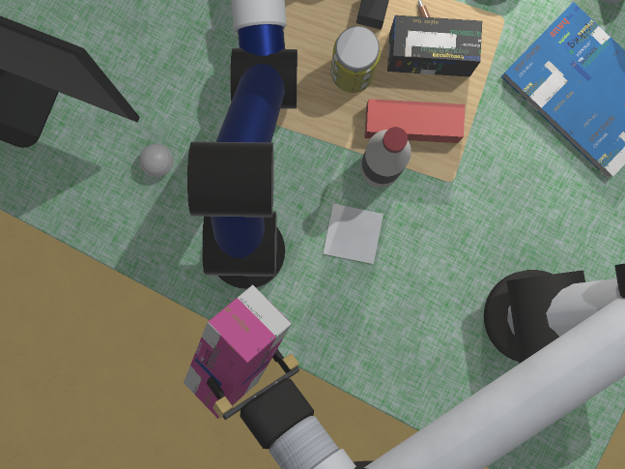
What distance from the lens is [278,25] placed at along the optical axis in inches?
52.37

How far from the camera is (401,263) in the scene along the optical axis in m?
1.400

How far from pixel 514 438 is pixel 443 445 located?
0.269ft

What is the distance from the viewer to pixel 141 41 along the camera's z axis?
4.670 feet

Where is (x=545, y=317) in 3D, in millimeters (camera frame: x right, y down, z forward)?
(301, 107, 1226)

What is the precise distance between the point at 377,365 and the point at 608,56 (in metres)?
0.568

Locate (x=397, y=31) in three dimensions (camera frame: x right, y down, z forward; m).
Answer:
(0.120, -0.286, 1.341)

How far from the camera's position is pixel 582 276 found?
1252 millimetres

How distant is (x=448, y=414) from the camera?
1.137 metres

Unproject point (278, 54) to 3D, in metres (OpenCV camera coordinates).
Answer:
(-0.047, -0.249, 1.318)

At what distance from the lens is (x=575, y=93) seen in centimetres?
139.9

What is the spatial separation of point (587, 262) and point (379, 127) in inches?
14.54

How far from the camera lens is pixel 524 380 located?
110.5 centimetres

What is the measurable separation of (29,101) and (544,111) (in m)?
0.759

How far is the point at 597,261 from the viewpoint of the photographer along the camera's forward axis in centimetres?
140.3

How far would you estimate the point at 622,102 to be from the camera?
1399 mm

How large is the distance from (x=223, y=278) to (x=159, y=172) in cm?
17.7
